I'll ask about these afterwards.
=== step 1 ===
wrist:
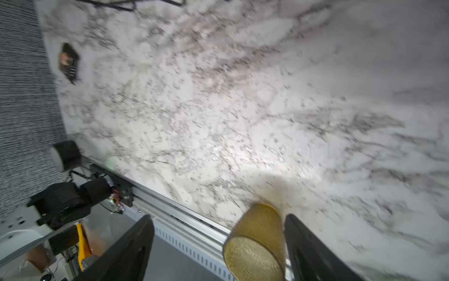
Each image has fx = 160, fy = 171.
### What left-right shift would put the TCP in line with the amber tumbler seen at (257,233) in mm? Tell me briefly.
For the amber tumbler seen at (257,233): 44mm right.

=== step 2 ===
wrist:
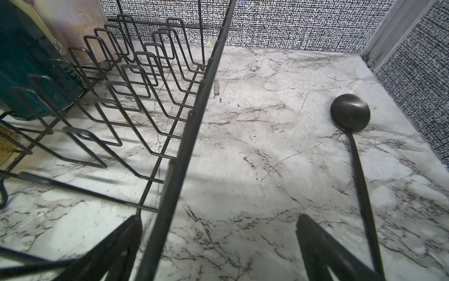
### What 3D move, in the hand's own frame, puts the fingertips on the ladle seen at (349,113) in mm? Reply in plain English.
174mm right, 20mm up and 139mm forward to reach the ladle seen at (349,113).

